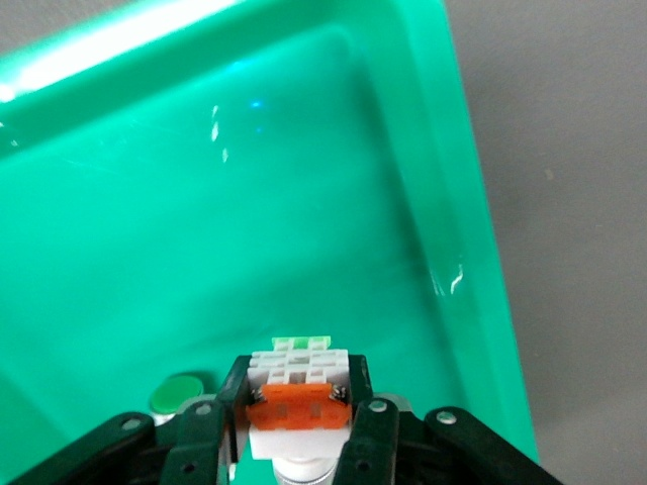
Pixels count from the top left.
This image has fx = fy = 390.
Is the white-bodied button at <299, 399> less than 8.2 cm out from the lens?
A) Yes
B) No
B
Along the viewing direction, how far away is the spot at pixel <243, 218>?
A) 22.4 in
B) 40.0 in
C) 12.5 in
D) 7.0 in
D
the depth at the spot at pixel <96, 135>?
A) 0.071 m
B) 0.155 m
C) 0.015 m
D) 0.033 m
B
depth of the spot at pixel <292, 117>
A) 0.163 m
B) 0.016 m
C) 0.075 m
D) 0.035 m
A
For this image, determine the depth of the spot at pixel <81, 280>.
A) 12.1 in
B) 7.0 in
B
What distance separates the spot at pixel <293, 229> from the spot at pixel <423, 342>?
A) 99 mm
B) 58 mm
A
